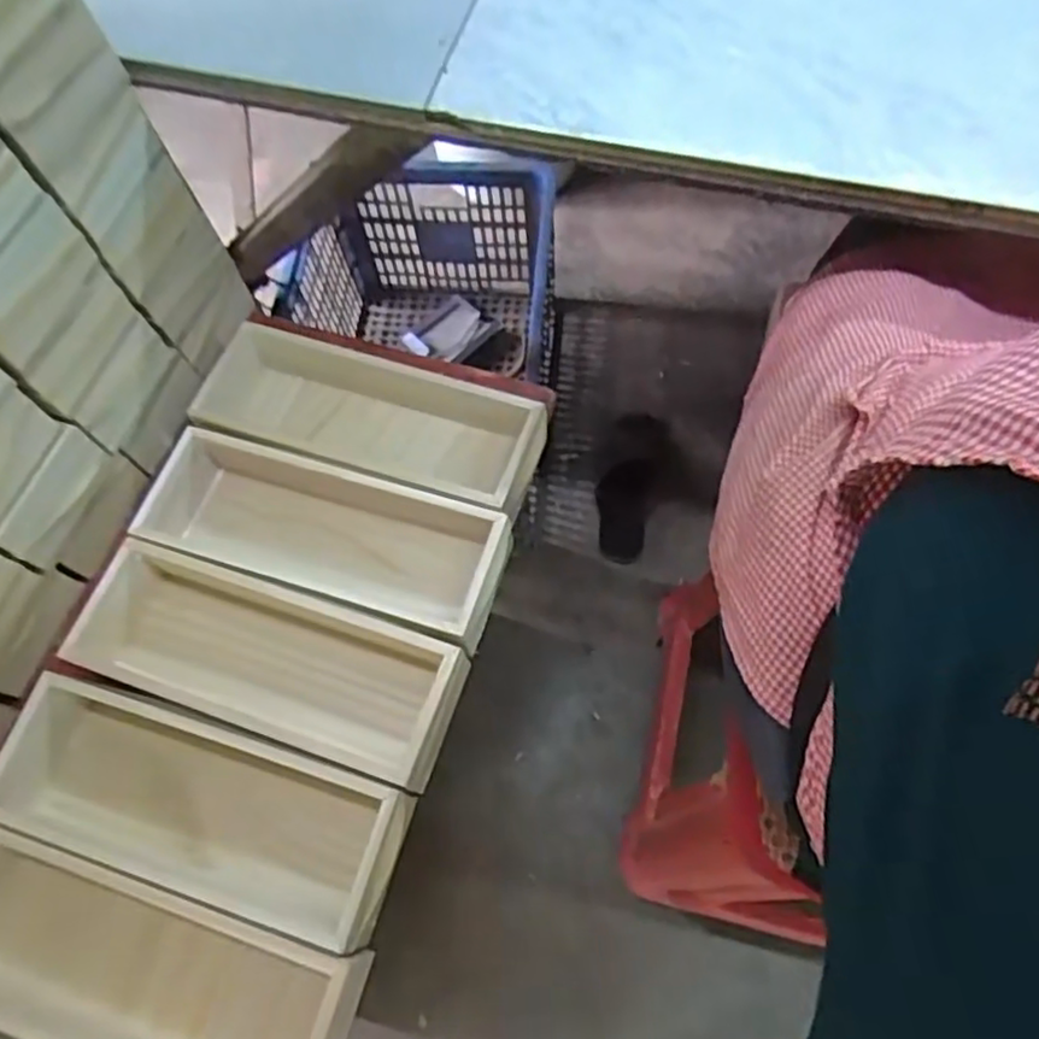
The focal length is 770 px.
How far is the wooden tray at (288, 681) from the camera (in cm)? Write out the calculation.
Endpoints: (90, 595), (447, 728)
Actual size ≈ 29.0 cm
Apparent size = sqrt((447 - 90)^2 + (728 - 595)^2) = 381 px
Distance from the camera = focal length * actual size / apparent size = 770 * 29.0 / 381 = 58.6 cm
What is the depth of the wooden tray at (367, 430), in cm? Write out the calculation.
Endpoints: (213, 368), (536, 464)
Actual size ≈ 29.3 cm
Apparent size = sqrt((536 - 213)^2 + (464 - 368)^2) = 337 px
Distance from the camera = focal length * actual size / apparent size = 770 * 29.3 / 337 = 66.9 cm
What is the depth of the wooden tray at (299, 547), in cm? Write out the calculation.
Endpoints: (159, 472), (497, 589)
Actual size ≈ 29.0 cm
Apparent size = sqrt((497 - 159)^2 + (589 - 472)^2) = 358 px
Distance from the camera = focal length * actual size / apparent size = 770 * 29.0 / 358 = 62.4 cm
